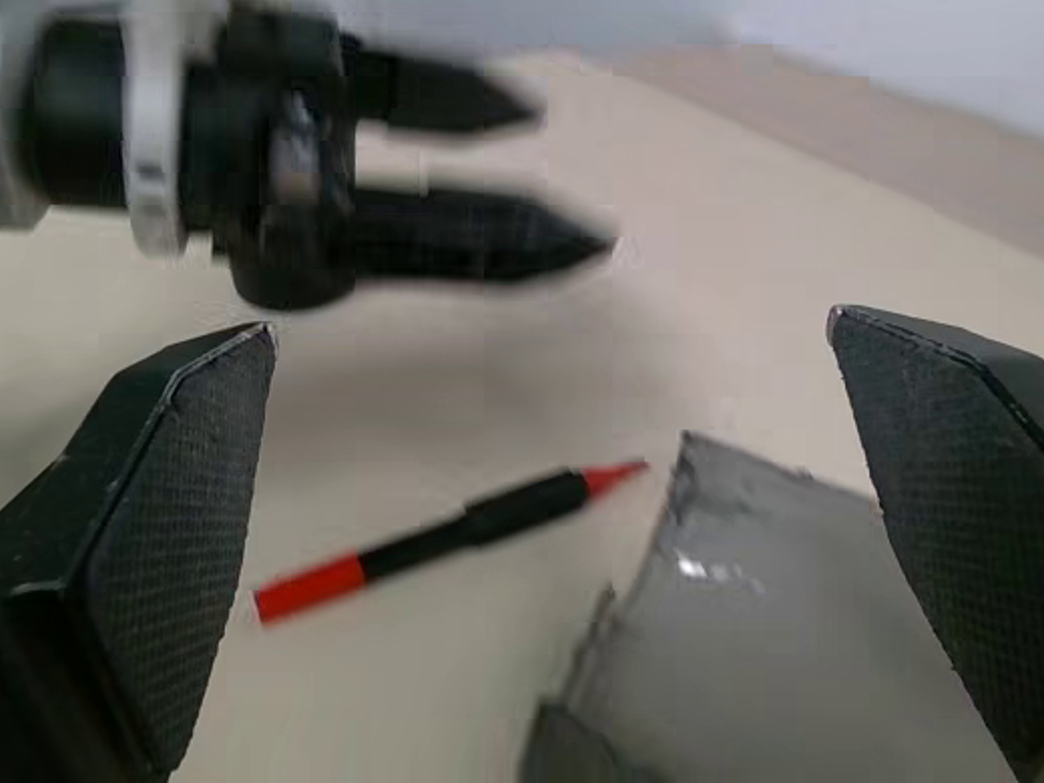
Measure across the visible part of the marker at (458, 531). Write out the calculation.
Physical size ≈ 13.6 cm
Endpoints: (253, 605), (644, 464)
Apparent size = √((644 − 253)² + (605 − 464)²) = 416 px
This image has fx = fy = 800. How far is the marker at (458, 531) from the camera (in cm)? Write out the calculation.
Depth = focal length × physical size ÷ apparent size = 800 × 13.6 ÷ 416 = 26.2 cm
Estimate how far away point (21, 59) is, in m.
0.18
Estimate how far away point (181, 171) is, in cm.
18.4
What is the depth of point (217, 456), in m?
0.08
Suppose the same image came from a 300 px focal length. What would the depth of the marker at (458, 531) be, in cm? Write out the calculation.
Depth = focal length × physical size ÷ apparent size = 300 × 13.6 ÷ 416 = 9.8 cm
